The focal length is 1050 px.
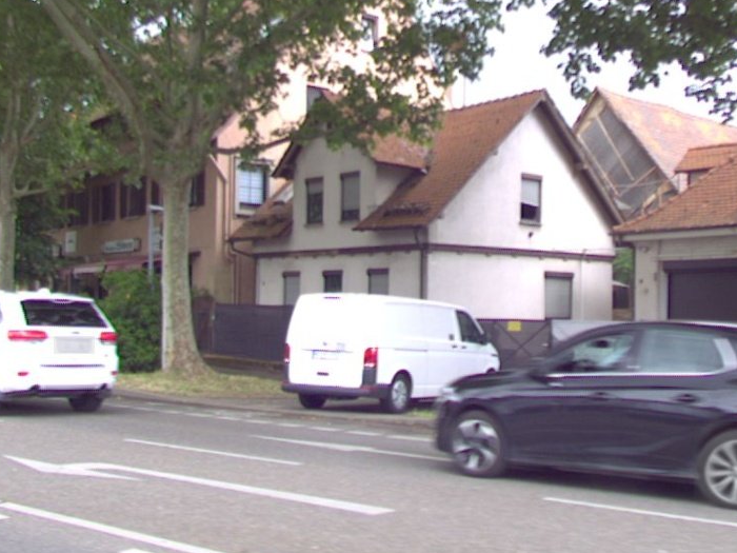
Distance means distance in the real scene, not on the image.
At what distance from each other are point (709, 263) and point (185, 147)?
1322 cm

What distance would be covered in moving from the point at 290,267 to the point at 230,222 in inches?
140

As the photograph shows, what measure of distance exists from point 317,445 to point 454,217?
598 inches

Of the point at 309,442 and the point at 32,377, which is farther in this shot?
the point at 32,377

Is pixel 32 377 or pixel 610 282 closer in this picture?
pixel 32 377

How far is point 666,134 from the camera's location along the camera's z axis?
3975cm

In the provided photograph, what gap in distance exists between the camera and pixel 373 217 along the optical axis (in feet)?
89.8

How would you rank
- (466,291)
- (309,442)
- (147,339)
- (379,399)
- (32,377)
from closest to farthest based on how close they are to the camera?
(309,442), (32,377), (147,339), (379,399), (466,291)

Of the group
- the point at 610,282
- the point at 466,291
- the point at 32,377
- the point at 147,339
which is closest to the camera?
the point at 32,377

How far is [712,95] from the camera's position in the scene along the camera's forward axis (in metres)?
17.6

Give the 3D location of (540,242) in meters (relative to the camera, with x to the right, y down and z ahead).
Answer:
(4.78, -0.90, 28.79)

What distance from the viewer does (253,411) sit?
17632 millimetres

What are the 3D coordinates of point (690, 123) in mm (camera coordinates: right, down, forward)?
(13193, -6080, 42454)

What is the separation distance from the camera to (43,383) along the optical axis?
46.0 ft

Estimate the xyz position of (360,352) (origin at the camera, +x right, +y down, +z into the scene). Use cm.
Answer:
(-11, 116, 1652)

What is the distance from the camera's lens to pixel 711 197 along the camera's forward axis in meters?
27.1

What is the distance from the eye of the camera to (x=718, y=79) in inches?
735

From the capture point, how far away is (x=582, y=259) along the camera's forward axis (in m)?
29.9

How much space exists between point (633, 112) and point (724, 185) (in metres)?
13.0

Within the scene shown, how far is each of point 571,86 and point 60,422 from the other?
10.4m

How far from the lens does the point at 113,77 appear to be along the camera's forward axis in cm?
2009

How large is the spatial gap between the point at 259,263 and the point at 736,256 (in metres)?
14.0

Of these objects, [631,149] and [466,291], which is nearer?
[466,291]
